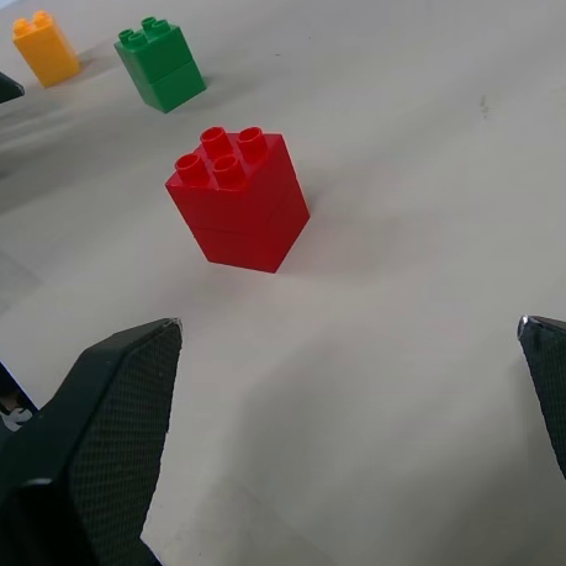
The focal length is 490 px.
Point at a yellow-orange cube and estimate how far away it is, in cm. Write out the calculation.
Location: (43, 46)
Edge pixels: (26, 61), (64, 35)
Size in pixels = √((64 − 26)² + (61 − 35)²) = 46 px
Physical size ≈ 3.3 cm
Distance from the camera = focal length × physical size / size in pixels = 490 × 3.3 / 46 = 35.2 cm
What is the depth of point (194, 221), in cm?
16.6
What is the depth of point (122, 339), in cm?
8.2
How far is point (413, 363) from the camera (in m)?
0.125
